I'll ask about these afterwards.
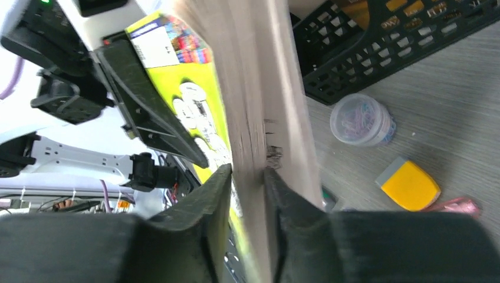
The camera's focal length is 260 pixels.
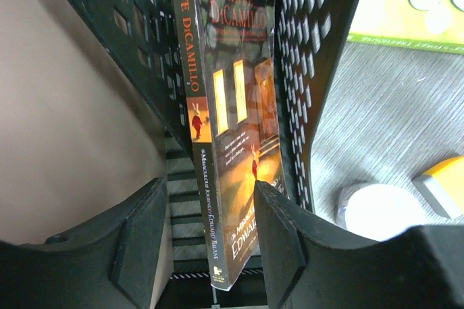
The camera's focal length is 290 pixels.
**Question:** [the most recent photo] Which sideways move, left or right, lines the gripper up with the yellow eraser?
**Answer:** right

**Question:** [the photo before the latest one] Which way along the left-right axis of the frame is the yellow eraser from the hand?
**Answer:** right

